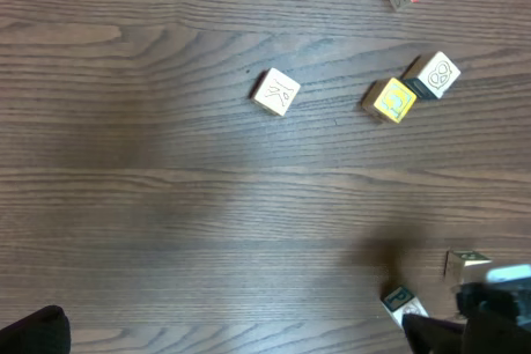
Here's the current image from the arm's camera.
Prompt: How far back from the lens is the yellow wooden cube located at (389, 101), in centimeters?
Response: 32.7 centimeters

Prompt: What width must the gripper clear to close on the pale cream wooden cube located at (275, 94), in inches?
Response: 1.2 inches

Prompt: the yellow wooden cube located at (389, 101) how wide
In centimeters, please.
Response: 3.7 centimeters

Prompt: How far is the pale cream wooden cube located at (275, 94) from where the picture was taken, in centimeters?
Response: 31.5 centimeters

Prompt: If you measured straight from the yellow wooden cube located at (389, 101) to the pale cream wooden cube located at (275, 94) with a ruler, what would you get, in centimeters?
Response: 10.0 centimeters

